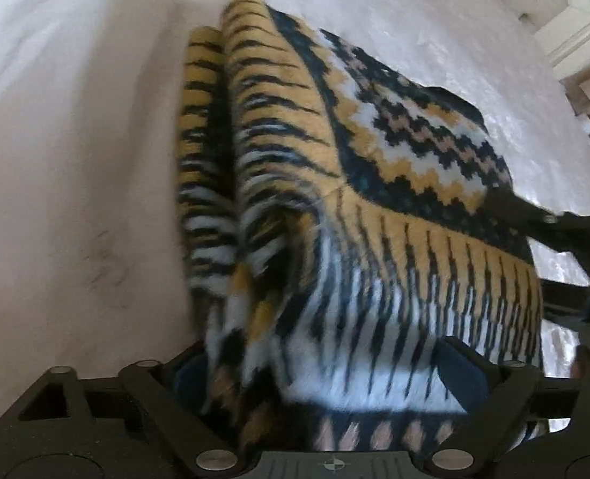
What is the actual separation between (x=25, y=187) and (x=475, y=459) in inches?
5.21

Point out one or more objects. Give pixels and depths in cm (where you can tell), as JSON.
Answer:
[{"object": "white bedspread", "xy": [43, 134], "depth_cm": 11.0}, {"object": "small knitted sweater", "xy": [338, 192]}]

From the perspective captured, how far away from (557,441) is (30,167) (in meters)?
0.15

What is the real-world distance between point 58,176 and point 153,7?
0.351 ft

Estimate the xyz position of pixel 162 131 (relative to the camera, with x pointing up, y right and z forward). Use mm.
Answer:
(41, -51, 144)

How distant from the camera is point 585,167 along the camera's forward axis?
2.340ft

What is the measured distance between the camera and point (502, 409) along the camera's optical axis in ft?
0.23

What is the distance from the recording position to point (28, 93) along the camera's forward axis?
0.363 feet

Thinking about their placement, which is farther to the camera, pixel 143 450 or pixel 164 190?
pixel 164 190

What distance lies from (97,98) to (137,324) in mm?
83

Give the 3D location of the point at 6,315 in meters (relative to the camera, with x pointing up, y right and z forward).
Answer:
(-0.019, -0.078, 0.086)

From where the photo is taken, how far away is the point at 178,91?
0.16 m

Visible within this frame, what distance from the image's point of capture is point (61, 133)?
0.12 m

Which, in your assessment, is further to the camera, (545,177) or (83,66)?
(545,177)

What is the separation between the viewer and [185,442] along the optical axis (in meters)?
0.07

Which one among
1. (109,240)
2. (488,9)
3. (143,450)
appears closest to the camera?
(143,450)

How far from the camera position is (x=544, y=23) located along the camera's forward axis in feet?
3.47

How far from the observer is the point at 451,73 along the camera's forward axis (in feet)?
1.28
